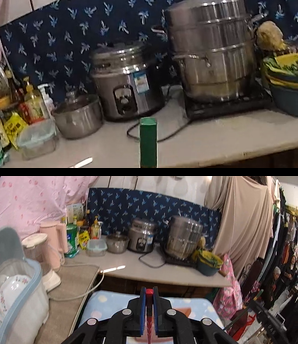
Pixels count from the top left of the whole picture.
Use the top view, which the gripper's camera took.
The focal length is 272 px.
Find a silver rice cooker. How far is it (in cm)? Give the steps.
Position in the image: (128, 83)
Endpoints: (97, 90), (148, 74)
Size in the image = √((148 - 97)² + (90 - 74)²) = 53 px
Physical size ≈ 19.5 cm
Depth = focal length · physical size / size in the image = 272 · 19.5 / 53 = 100.1 cm
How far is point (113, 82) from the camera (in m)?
0.927
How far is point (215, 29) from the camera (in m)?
0.721
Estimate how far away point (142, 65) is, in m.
0.935
